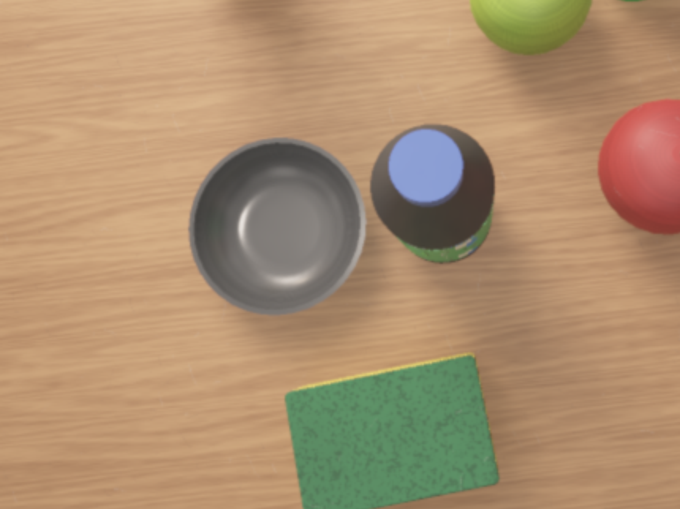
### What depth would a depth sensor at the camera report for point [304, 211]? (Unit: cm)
46.5 cm

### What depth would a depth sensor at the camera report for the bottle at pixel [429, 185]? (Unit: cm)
30.7 cm

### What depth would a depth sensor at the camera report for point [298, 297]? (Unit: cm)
45.0 cm

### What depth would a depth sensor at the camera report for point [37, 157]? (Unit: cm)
50.2 cm

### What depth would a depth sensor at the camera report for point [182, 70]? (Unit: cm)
49.1 cm

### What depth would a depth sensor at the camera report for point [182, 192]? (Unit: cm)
48.4 cm

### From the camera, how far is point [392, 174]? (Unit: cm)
31.1 cm

